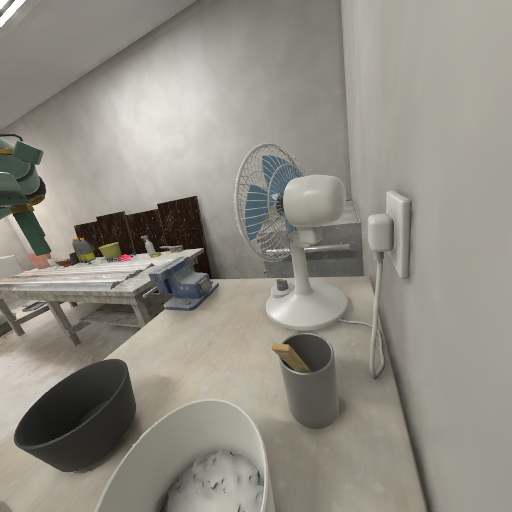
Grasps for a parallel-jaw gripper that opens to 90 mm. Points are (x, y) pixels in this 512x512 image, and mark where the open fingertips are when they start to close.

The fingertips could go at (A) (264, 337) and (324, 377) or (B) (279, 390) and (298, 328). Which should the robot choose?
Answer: B

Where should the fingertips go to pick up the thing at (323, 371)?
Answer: [[284, 391], [308, 325]]

